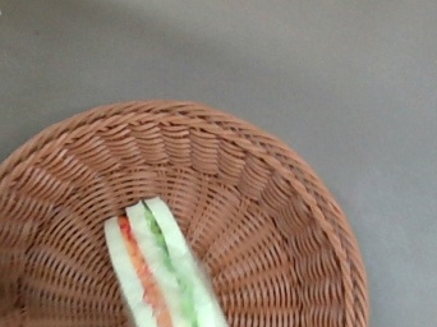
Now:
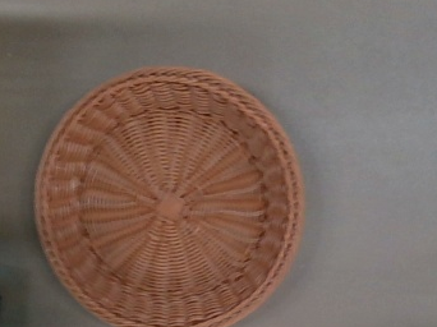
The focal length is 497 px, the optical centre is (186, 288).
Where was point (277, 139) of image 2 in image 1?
[352, 277]
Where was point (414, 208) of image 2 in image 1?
out of view
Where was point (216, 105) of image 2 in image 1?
[276, 194]
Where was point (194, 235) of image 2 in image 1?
out of view
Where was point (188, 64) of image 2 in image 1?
[252, 122]
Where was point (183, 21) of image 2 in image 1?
[266, 60]
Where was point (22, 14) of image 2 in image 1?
out of view
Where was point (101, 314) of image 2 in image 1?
out of view
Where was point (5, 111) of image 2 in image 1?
out of view
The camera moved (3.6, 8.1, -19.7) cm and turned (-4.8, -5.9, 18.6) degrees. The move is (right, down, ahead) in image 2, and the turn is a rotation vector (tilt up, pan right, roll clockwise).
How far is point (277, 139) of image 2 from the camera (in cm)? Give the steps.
Same point in image 1: (352, 277)
Lens distortion: small
With the camera's turn undone = (352, 277) rotated by (4.8, 5.9, -18.6) degrees = (392, 171)
Parallax in x = 392 - 277 = 115 px
Pixels from centre = 392 - 186 = 206 px
Depth = (focal length * move right - pixels from centre * move ahead) / parallax = (497 * 3.6 - 206 * (-19.7)) / 115 = (1789.2 - (-4058.2)) / 115 = 5847.4 / 115 = 50.8 cm
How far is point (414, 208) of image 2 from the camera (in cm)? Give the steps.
Same point in image 1: out of view, so can't triangulate
Depth ≈ 57.5 cm
